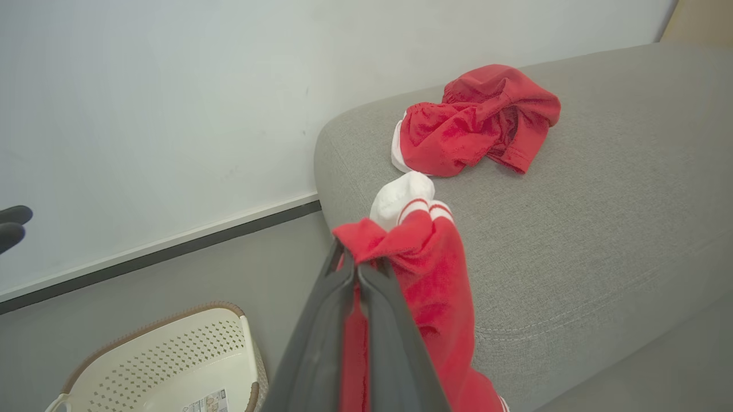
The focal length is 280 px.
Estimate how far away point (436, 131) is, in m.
0.33
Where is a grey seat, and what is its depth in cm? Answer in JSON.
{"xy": [596, 233], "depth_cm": 27.2}
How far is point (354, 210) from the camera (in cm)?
39.2
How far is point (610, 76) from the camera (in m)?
0.49
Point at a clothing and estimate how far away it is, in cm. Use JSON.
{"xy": [492, 119], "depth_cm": 32.1}
